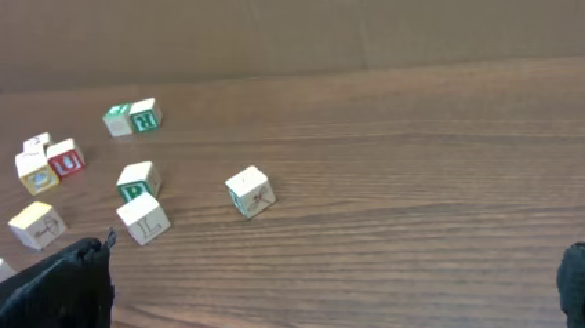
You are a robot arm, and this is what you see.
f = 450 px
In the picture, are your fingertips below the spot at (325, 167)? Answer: Yep
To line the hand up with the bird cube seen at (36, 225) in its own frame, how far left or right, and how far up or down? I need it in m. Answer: 0.292 m left / 0.208 m down
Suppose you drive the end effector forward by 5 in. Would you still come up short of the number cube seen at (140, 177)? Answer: Yep
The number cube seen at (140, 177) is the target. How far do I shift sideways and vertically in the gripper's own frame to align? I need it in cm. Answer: 20.7 cm left / 18.2 cm down
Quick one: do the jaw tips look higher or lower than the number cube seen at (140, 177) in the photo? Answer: Lower
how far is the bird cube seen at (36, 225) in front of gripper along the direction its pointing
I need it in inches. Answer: ~10.0 in
